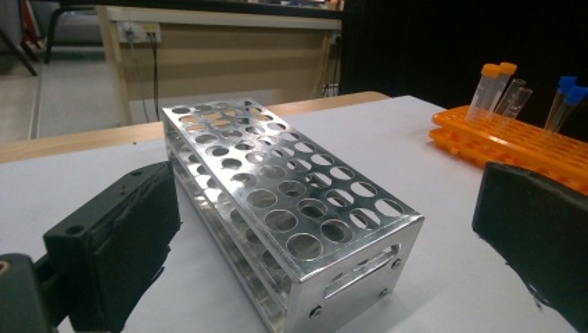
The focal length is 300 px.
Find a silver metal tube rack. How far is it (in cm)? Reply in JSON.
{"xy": [291, 208], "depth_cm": 18.7}
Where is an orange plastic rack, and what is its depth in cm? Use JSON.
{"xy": [515, 143], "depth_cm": 38.8}
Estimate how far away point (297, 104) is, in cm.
64.0
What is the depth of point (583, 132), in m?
0.888
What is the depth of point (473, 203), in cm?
34.8
